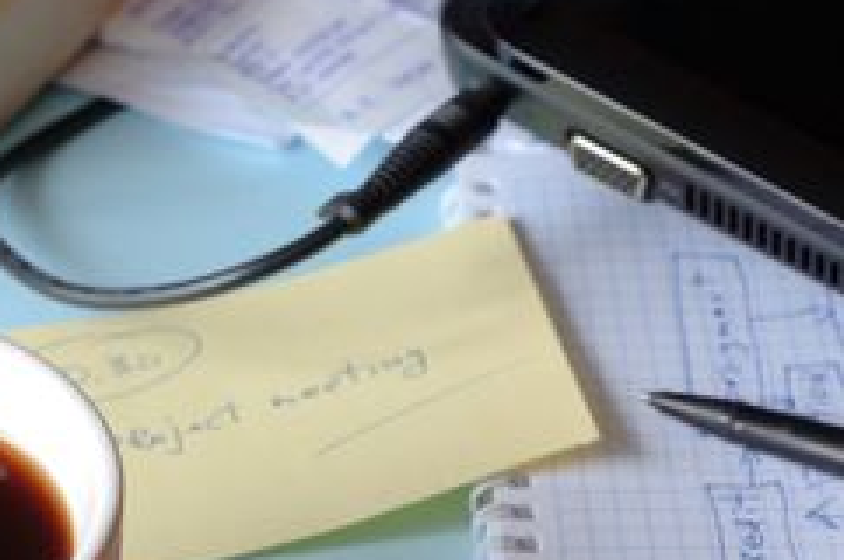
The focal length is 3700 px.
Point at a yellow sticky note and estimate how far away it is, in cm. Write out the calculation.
Location: (327, 397)
Edge pixels: (117, 439), (558, 341)
Size in pixels = √((558 − 117)² + (439 − 341)²) = 452 px
Physical size ≈ 8.2 cm
Distance from the camera = focal length × physical size / size in pixels = 3700 × 8.2 / 452 = 67.1 cm
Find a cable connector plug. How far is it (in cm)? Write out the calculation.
Location: (422, 155)
Edge pixels: (334, 222), (509, 89)
Size in pixels = √((509 − 334)² + (222 − 89)²) = 220 px
Physical size ≈ 4.2 cm
Distance from the camera = focal length × physical size / size in pixels = 3700 × 4.2 / 220 = 70.6 cm
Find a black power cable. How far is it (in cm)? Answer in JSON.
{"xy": [337, 211], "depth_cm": 70.5}
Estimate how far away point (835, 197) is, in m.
0.66
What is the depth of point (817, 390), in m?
0.68
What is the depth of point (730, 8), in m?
0.69
